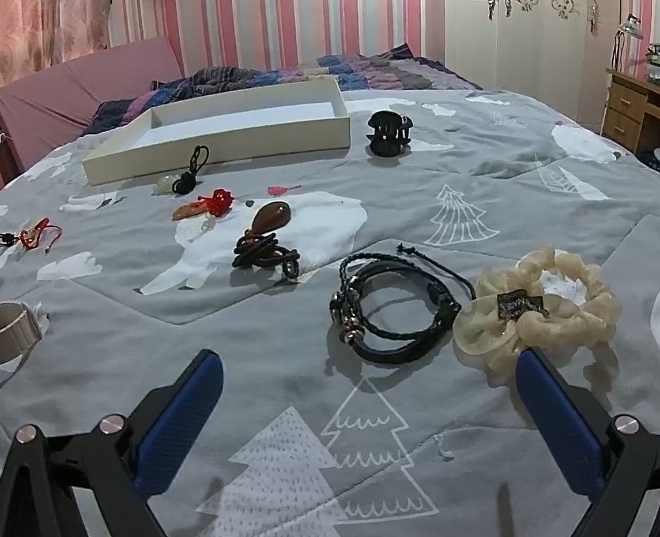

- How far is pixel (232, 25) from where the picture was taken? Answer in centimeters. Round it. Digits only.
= 243
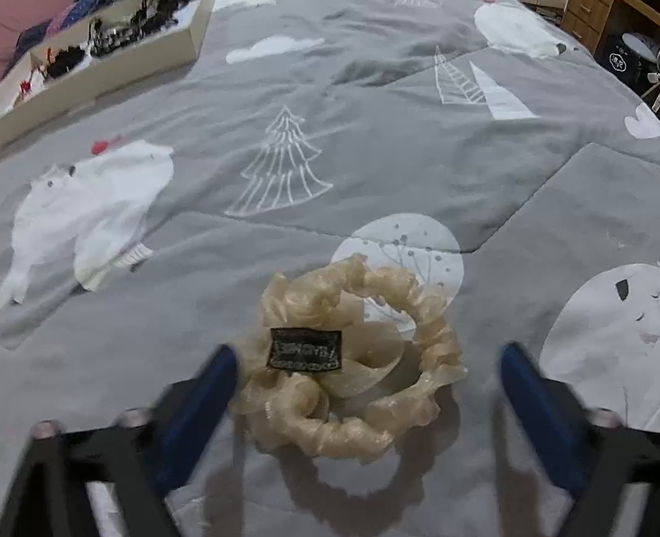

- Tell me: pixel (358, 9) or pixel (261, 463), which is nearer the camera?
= pixel (261, 463)
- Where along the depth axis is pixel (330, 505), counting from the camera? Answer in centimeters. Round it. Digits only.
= 11
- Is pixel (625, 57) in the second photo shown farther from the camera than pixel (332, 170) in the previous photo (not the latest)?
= Yes.
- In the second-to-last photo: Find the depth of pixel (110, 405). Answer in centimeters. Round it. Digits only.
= 14
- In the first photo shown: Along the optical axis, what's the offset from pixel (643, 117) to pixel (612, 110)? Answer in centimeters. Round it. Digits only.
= 29
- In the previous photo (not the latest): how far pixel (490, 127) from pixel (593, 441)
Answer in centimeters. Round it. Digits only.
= 42
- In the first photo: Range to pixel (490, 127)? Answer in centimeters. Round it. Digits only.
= 39
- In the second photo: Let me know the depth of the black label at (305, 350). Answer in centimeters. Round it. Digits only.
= 12
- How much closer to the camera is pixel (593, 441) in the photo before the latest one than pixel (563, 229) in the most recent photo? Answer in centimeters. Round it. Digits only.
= 9
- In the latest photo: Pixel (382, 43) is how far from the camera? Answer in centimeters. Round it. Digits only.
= 24
